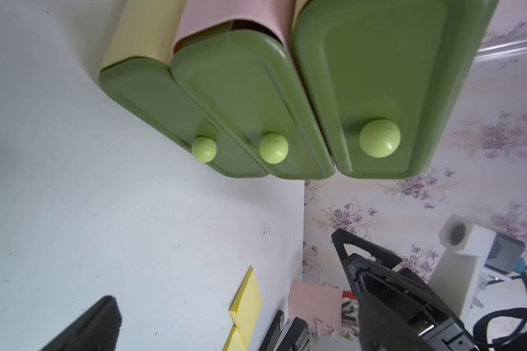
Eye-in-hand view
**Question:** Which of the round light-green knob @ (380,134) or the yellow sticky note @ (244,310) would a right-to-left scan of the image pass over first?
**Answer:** The round light-green knob

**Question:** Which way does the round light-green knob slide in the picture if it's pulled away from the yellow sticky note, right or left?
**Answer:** Right

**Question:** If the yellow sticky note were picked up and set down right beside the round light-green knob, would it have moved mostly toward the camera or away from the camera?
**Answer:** Toward the camera

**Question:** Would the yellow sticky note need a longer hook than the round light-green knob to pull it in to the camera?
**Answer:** Yes

